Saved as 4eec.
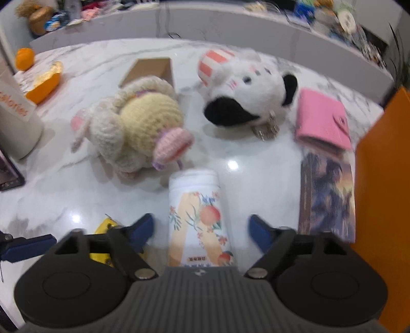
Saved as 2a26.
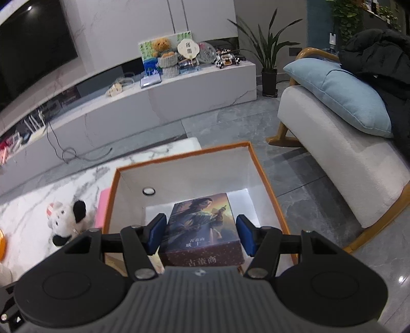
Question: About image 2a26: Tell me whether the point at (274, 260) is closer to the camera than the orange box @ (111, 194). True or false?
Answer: True.

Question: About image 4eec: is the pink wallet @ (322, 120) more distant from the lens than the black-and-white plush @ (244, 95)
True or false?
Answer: True.

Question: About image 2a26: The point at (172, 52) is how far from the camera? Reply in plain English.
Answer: Seen from the camera, the point at (172, 52) lies at a depth of 43.0 in.

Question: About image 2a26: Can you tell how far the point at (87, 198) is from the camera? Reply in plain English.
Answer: The camera sees the point at (87, 198) at a depth of 16.2 in.

